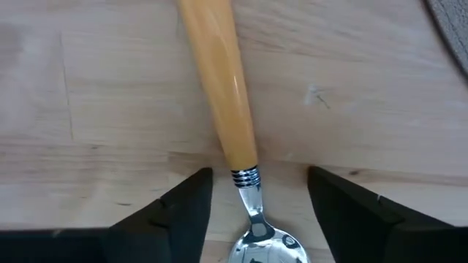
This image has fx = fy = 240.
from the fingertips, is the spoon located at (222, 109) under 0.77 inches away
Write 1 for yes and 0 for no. 0
